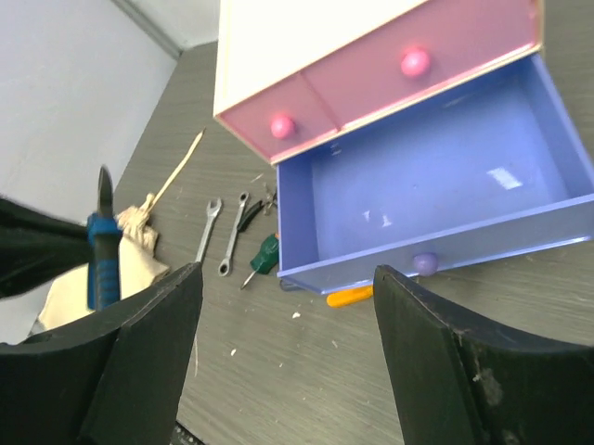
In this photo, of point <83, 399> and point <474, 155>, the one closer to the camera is point <83, 399>.
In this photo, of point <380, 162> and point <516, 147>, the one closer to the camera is point <516, 147>.
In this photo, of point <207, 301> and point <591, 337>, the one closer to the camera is point <591, 337>.
